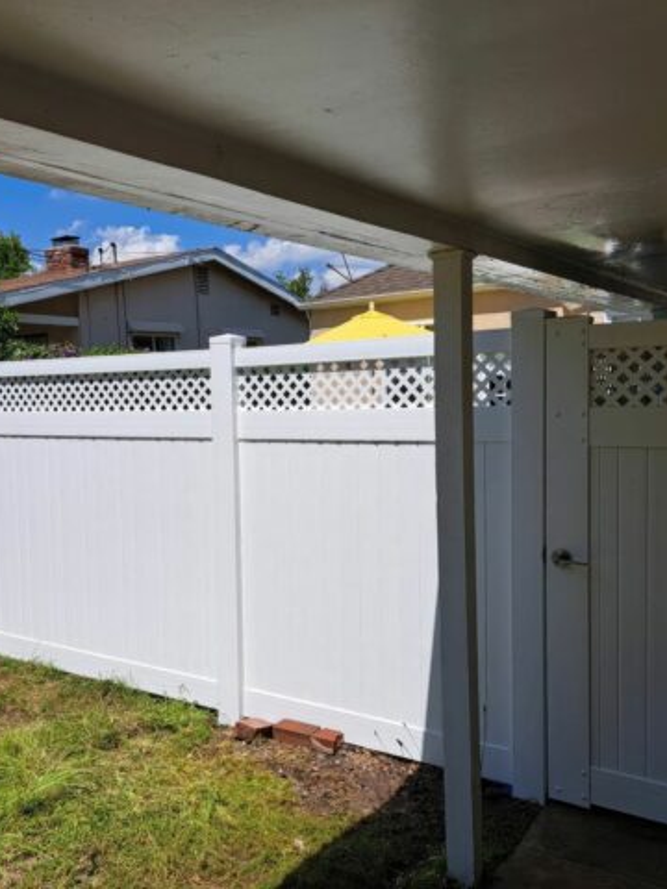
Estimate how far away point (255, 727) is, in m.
4.113
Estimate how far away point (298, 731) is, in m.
4.039
